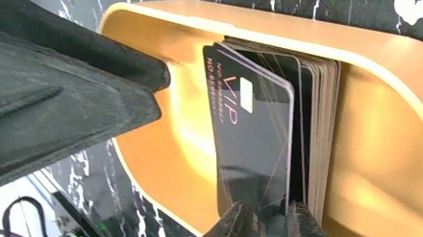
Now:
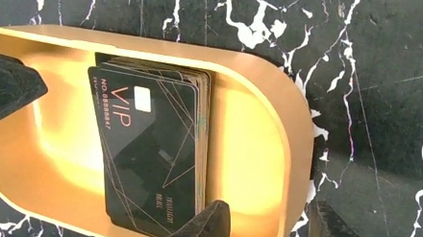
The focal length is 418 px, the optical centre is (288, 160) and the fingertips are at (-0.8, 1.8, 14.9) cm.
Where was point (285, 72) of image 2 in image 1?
out of view
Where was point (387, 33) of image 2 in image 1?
out of view
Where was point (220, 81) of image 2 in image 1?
[358, 73]
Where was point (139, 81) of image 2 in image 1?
[246, 71]
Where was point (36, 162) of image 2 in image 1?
[165, 146]
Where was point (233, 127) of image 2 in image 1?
[370, 130]
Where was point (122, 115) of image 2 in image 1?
[231, 110]
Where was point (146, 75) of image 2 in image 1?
[252, 65]
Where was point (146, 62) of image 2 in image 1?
[264, 45]
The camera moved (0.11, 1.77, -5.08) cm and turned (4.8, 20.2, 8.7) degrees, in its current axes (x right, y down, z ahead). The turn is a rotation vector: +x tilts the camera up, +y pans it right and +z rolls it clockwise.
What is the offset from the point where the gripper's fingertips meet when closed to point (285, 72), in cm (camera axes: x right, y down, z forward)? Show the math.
In image 1: out of view, so can't triangulate
Estimated depth ≈ 18.9 cm
Right of the camera = (x − centre x) × depth / focal length = (285 − 288) × 18.9 / 418 = -0.1 cm
Down from the camera = (y − centre y) × depth / focal length = (72 − 160) × 18.9 / 418 = -4.0 cm
From the fingertips = (right, down, depth) − fingertips = (-0.1, -4.0, 18.9) − (-0.8, 1.8, 14.9) = (0.7, -5.8, 4.0) cm
Is that point where the fingertips would close? no
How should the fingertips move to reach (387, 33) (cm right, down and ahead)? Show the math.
In image 1: out of view, so can't triangulate
Estimated depth ≈ 17.4 cm
Right of the camera = (x − centre x) × depth / focal length = (387 − 288) × 17.4 / 418 = 4.1 cm
Down from the camera = (y − centre y) × depth / focal length = (33 − 160) × 17.4 / 418 = -5.3 cm
From the fingertips = (right, down, depth) − fingertips = (4.1, -5.3, 17.4) − (-0.8, 1.8, 14.9) = (4.9, -7.1, 2.5) cm
Is that point where the fingertips would close? no
